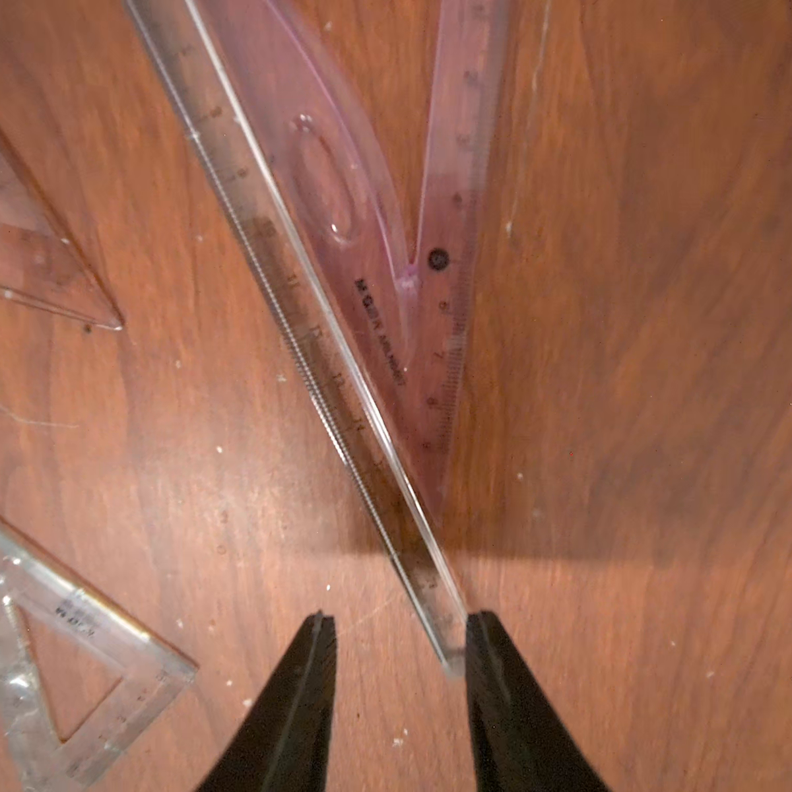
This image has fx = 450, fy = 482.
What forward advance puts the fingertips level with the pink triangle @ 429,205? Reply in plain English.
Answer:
Along the gripper's pointing direction, the pink triangle @ 429,205 lies ahead of the fingertips by 3.1 cm.
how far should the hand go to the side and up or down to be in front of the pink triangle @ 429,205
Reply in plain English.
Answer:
Pointing the fingers straight at the pink triangle @ 429,205 calls for a shift of 0.3 cm right and 7.9 cm up.
